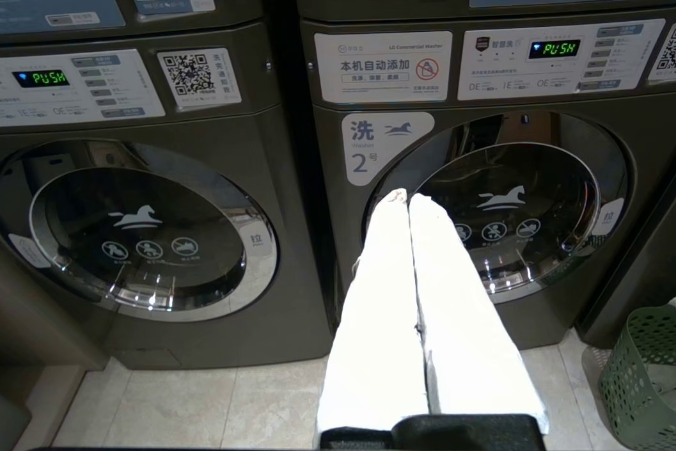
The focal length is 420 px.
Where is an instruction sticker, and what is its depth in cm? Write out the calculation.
Location: (378, 68)
Edges: (318, 68), (449, 66)
Size in the image = √((449 - 318)² + (68 - 66)²) = 131 px
Real size ≈ 19.4 cm
Distance from the camera = focal length · real size / size in the image = 420 · 19.4 / 131 = 62.2 cm
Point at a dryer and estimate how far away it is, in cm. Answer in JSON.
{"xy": [515, 110], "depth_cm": 68.2}
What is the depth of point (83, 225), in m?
0.857
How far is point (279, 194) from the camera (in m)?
0.832
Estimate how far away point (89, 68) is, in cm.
59.7
